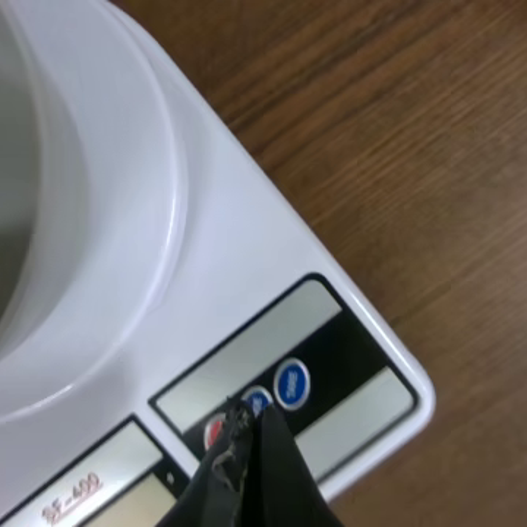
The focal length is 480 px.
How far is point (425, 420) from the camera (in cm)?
15.0
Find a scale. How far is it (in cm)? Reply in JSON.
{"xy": [69, 438], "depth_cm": 15.1}
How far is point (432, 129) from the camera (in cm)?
16.6
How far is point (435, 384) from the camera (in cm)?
16.4
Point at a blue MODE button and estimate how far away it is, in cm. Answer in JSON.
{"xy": [290, 385], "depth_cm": 15.0}
